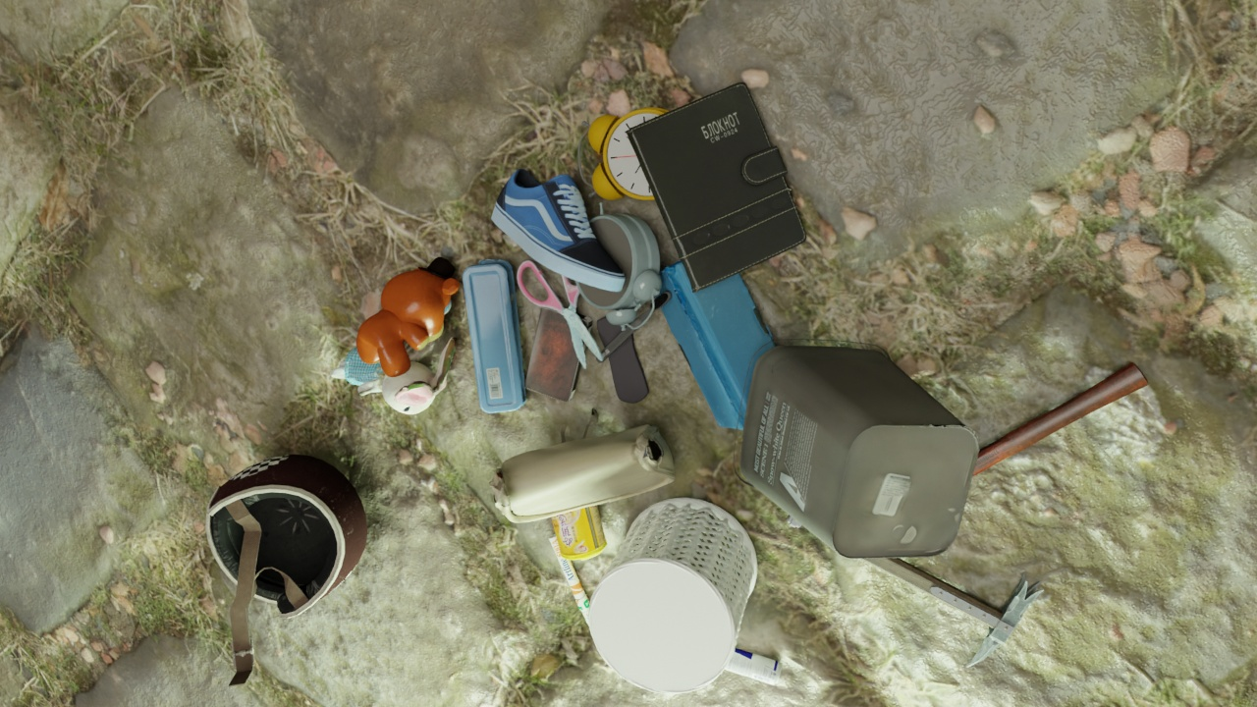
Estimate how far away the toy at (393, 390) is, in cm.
127.8
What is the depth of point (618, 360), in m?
1.210
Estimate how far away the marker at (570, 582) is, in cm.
131.5
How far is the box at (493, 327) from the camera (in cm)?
124.1
